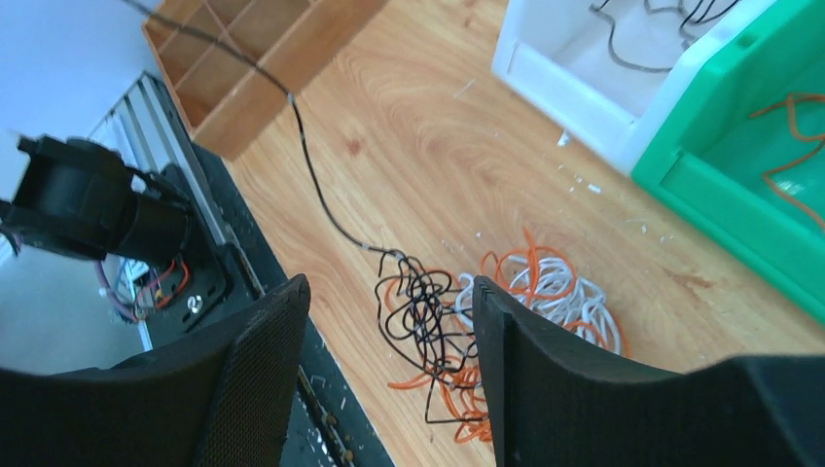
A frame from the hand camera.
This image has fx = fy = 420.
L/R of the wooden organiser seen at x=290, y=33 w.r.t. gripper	Left
